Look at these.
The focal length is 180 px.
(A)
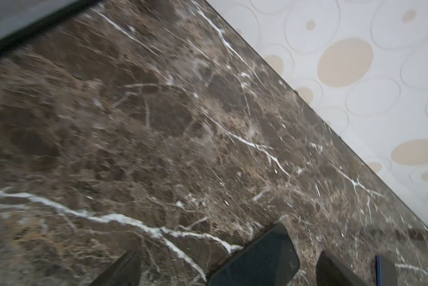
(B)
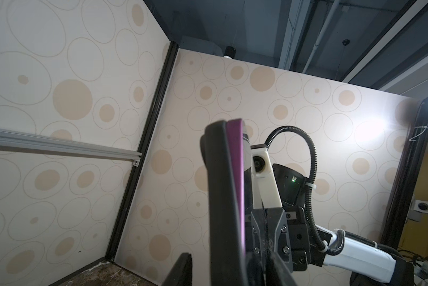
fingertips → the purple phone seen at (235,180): 47 millimeters
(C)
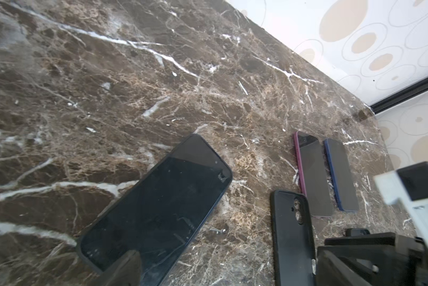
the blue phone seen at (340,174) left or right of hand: right
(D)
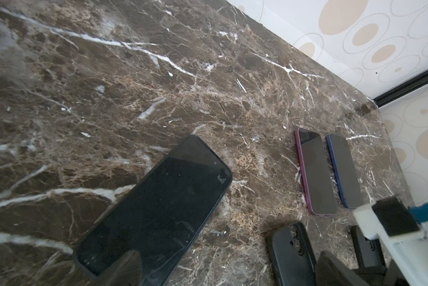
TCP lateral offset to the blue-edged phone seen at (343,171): right: 244 millimeters
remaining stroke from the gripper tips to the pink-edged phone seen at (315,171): 210 millimeters
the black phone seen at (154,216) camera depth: 165 millimeters
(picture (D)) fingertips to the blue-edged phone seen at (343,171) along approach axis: 255 millimeters
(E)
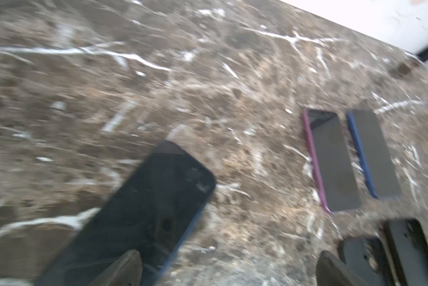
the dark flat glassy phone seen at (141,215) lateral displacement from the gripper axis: left: 75 millimeters
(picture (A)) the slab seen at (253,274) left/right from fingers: right: 37 millimeters
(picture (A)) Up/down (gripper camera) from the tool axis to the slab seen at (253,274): down
